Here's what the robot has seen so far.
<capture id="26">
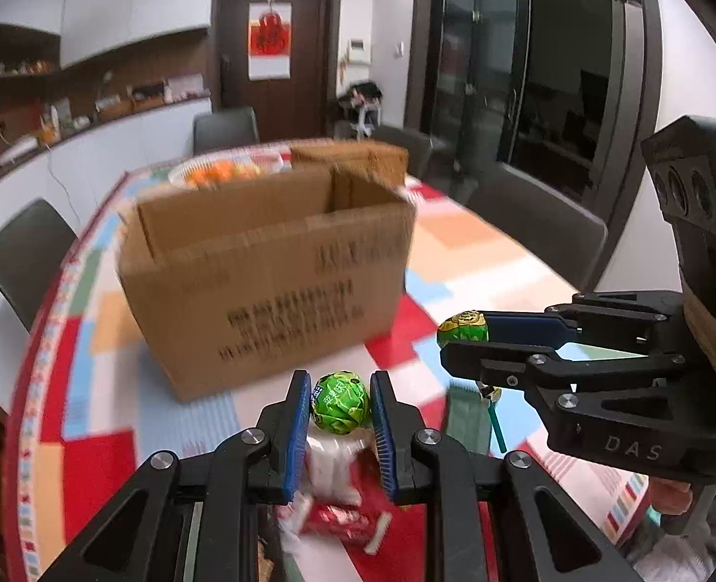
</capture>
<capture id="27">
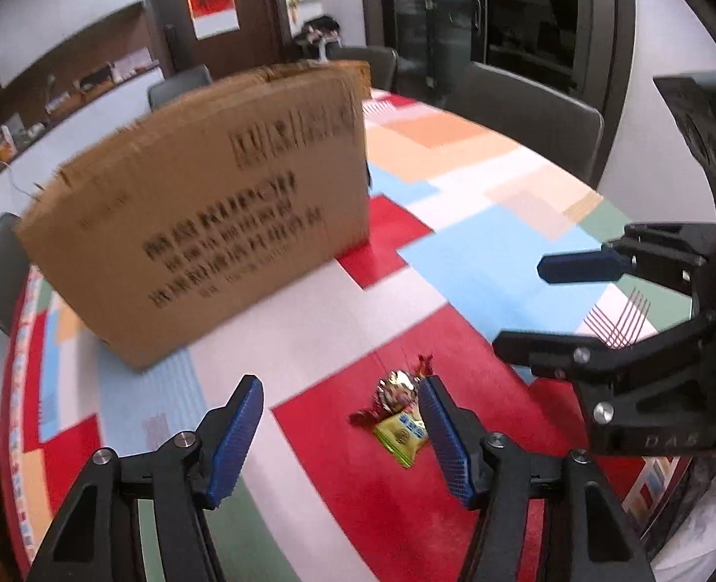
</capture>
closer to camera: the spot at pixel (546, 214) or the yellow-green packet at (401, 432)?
the yellow-green packet at (401, 432)
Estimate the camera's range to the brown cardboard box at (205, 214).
15.5 centimetres
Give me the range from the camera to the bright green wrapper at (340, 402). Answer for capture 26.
10.5 centimetres
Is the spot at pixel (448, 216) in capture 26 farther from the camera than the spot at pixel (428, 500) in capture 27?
yes
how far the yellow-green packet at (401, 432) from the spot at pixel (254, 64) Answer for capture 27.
258.8 centimetres
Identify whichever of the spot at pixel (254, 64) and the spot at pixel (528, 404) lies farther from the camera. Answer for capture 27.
the spot at pixel (254, 64)
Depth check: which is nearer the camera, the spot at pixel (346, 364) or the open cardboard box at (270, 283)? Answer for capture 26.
the open cardboard box at (270, 283)
